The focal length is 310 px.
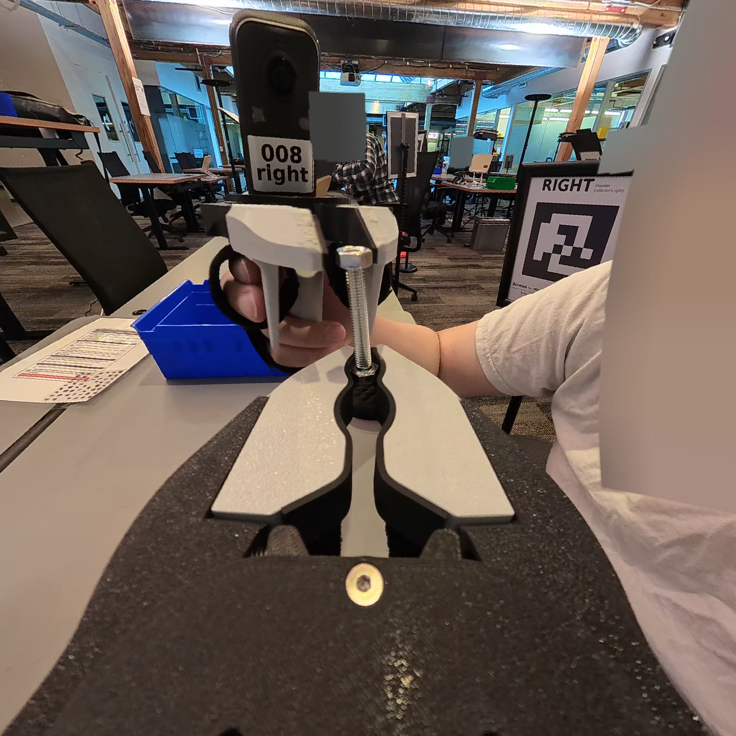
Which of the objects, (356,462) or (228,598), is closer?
(228,598)

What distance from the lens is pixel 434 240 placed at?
4.578 meters

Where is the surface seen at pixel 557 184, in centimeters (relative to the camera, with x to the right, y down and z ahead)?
(36.9, -35.8, 60.2)

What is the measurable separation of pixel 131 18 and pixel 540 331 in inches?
279.61

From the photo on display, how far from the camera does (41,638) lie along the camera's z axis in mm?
235

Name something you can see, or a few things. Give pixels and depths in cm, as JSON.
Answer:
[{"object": "framed sign", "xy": [565, 235], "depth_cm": 62.3}, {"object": "grey table", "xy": [119, 438], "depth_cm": 40.2}, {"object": "blue plastic bin", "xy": [199, 338], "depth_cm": 46.4}, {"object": "long threaded silver bolt", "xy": [358, 306], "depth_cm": 10.3}, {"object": "laminated printed sheet", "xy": [75, 366], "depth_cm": 53.2}, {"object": "small hex nut", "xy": [363, 373], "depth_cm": 11.6}]

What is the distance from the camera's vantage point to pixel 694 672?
0.206 metres

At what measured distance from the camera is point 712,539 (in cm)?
20.4

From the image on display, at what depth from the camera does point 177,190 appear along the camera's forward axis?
399.4 centimetres

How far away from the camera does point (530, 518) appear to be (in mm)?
64

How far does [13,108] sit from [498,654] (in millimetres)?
2902

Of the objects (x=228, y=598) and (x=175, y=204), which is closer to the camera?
(x=228, y=598)

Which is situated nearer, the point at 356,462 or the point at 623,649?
the point at 623,649

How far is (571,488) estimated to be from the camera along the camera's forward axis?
12.35 inches

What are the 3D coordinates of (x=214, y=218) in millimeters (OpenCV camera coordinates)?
(-67, -65, 134)

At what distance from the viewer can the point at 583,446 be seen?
306 mm

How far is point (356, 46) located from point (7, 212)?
18.038ft

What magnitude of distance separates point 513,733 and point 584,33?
715.2 centimetres
